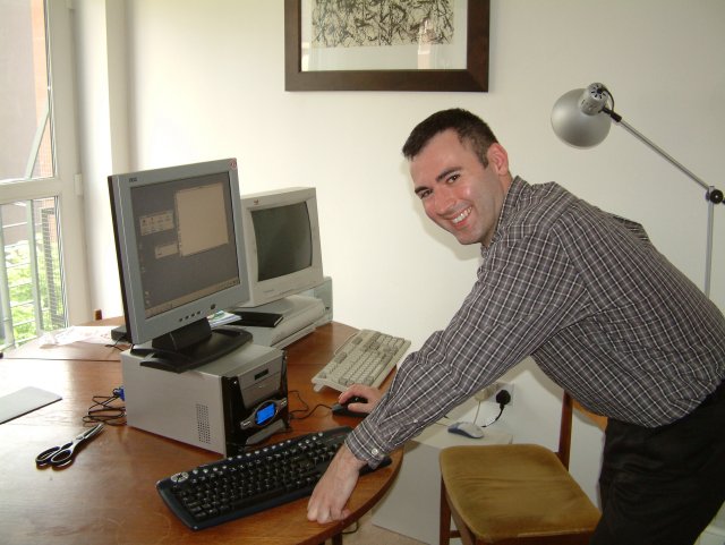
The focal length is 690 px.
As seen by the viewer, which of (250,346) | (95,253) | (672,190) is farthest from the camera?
(95,253)

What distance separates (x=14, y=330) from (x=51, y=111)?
1.07 meters

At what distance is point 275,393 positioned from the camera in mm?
1572

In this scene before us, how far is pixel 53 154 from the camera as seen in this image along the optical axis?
340 centimetres

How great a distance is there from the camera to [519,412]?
283 cm

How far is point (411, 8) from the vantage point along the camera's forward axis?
9.04ft

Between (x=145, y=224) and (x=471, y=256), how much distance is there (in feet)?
5.37

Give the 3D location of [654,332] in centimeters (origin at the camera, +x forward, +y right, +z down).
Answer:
(137, 58, 12)

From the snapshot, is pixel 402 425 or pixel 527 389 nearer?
pixel 402 425

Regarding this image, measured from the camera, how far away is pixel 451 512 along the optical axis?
2.09 metres

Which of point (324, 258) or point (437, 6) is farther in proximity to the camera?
point (324, 258)

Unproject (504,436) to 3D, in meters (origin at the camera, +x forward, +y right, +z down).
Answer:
(2.56, 0.53, 0.61)

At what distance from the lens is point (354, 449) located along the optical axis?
4.31 ft

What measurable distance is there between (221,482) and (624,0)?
2.13 metres

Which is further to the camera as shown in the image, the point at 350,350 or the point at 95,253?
the point at 95,253

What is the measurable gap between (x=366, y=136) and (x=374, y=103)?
14 cm

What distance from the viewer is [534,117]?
104 inches

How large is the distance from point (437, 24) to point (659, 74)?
2.80 ft

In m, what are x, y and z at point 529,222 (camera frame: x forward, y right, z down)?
(1.32, 0.32, -0.10)

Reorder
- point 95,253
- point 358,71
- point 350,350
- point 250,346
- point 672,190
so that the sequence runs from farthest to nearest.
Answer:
point 95,253
point 358,71
point 672,190
point 350,350
point 250,346

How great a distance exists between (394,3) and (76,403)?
6.44ft

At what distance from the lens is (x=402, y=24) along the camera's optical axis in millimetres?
2785

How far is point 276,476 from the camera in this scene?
4.43ft
